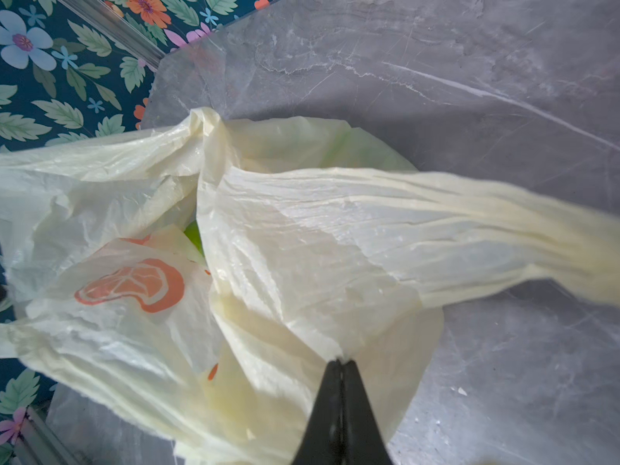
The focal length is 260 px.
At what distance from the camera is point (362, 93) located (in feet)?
0.96

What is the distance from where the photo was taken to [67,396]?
49.9cm

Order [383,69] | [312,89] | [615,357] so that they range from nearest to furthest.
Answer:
[615,357] < [383,69] < [312,89]

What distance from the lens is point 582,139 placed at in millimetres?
171

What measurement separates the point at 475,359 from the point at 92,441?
54.0 centimetres

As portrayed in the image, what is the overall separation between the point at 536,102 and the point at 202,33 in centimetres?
64.6

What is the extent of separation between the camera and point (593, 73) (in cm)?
17.4

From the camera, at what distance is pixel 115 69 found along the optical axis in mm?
638

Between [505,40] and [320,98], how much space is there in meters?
0.20

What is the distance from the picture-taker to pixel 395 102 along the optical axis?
266 mm

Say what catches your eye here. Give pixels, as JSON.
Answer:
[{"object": "bag", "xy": [313, 241]}]

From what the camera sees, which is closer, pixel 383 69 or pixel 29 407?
pixel 383 69

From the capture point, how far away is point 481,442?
6.75 inches

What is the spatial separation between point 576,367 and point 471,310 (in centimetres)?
6.6

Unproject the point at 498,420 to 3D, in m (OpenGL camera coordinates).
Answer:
(0.130, -0.121, -0.169)

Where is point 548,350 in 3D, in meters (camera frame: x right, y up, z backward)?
(0.161, -0.075, -0.160)

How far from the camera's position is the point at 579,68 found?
0.18 m

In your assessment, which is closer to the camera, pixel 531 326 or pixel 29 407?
pixel 531 326
